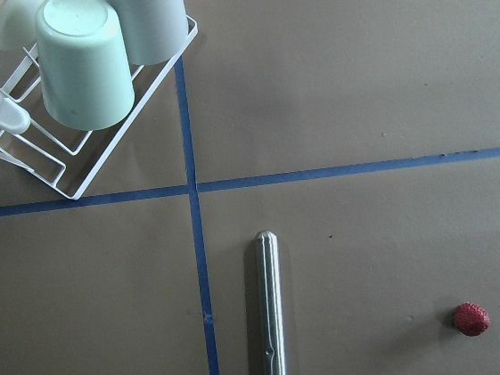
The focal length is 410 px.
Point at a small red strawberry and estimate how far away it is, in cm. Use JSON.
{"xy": [471, 318], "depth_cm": 39.5}
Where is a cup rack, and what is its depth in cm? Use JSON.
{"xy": [21, 126], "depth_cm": 28.0}
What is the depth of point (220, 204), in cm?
42.9
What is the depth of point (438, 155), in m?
0.431
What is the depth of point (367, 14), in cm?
44.3
